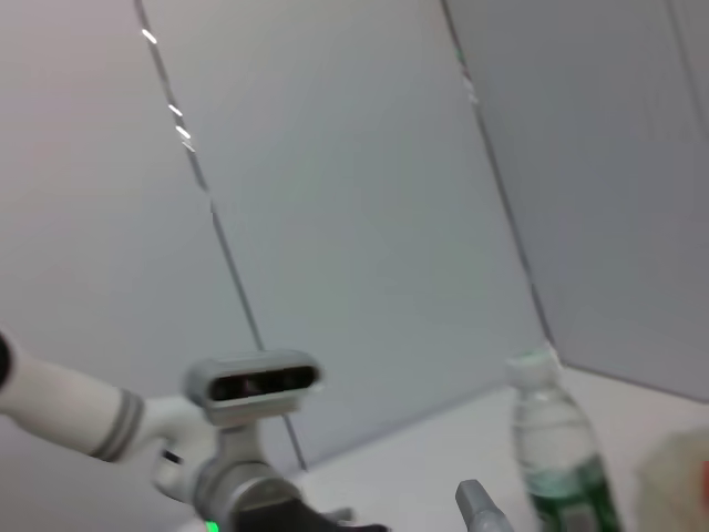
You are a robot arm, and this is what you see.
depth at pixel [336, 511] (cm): 75.4
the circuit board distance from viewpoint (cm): can't see any circuit board
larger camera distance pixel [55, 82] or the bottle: pixel [55, 82]
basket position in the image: not in frame
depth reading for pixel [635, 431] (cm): 70.9
